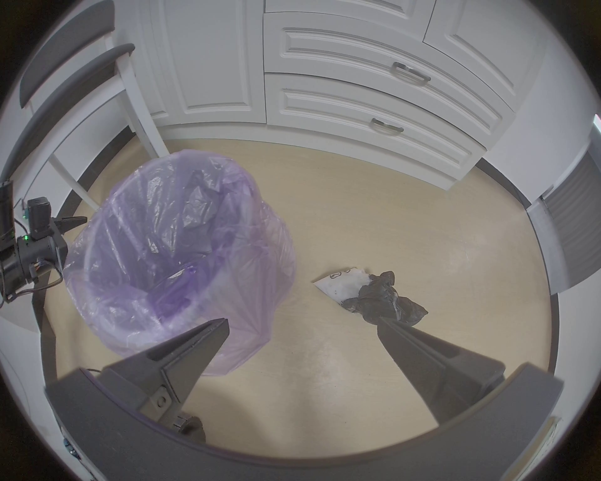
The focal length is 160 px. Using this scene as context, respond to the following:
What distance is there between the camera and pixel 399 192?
51.0cm

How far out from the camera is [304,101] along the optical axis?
0.407 meters

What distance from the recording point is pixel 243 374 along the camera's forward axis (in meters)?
0.259

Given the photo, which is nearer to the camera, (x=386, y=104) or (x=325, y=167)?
(x=386, y=104)

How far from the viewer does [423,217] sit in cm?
47.2

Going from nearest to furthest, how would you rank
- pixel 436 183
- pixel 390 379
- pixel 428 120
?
pixel 390 379 → pixel 428 120 → pixel 436 183

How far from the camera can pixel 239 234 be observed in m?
0.130

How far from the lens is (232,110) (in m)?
0.454

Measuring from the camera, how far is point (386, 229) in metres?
0.437

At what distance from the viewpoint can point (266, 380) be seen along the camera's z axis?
0.258 metres

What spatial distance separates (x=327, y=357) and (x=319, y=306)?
0.110 m

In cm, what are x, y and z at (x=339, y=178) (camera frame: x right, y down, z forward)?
(12.8, -20.7, 51.0)

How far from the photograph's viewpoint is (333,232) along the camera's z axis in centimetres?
41.8

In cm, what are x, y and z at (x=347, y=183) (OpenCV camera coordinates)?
(15.3, -18.8, 50.2)

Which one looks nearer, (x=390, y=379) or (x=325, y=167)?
(x=390, y=379)

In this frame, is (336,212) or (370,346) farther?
(336,212)

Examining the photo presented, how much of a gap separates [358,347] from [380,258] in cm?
22.1

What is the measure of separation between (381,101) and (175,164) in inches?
21.04

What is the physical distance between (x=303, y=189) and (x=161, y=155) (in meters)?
0.391

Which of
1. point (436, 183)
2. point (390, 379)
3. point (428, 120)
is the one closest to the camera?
point (390, 379)

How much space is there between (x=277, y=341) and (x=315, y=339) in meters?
0.077

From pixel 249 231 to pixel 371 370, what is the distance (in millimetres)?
376

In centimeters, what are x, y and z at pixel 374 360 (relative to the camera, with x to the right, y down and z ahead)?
(16.0, 26.0, 28.7)
